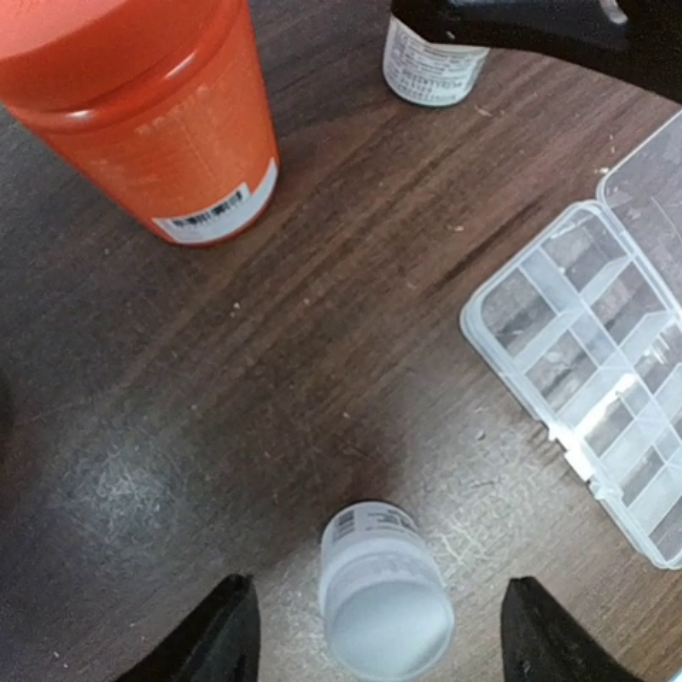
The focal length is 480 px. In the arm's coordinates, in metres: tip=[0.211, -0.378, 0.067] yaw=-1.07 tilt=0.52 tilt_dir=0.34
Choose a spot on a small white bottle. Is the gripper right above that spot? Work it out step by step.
Small white bottle: at (428, 74)
Spot straight below the gripper: (382, 603)
Gap right in the picture ≈ 0.017 m
Gap up in the picture ≈ 0.148 m
Picture right, in the arm's axes = (cos(yaw), sin(yaw)) = (cos(-1.07), sin(-1.07)) = (0.480, -0.877)
Picture up, in the arm's axes = (-sin(yaw), cos(yaw)) = (0.877, 0.480)
Move = gap right × picture right + gap up × picture up = 0.017 × (0.480, -0.877) + 0.148 × (0.877, 0.480) = (0.138, 0.056) m
New position = tip + move = (0.211, -0.378) + (0.138, 0.056) = (0.349, -0.322) m
Length of the move = √(0.138² + 0.056²) = 0.149 m
Lined up (within 0.02 m)? 0.149 ≥ 0.02, so no
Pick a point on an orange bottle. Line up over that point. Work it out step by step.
Orange bottle: at (144, 91)
Spot straight below the gripper: (382, 603)
Gap right in the picture ≈ -0.043 m
Gap up in the picture ≈ 0.093 m
Picture right, in the arm's axes = (cos(yaw), sin(yaw)) = (cos(-1.07), sin(-1.07)) = (0.480, -0.877)
Picture up, in the arm's axes = (-sin(yaw), cos(yaw)) = (0.877, 0.480)
Move = gap right × picture right + gap up × picture up = -0.043 × (0.480, -0.877) + 0.093 × (0.877, 0.480) = (0.061, 0.082) m
New position = tip + move = (0.211, -0.378) + (0.061, 0.082) = (0.272, -0.296) m
Length of the move = √(0.061² + 0.082²) = 0.102 m
Already lined up (within 0.02 m)? 0.102 ≥ 0.02, so no
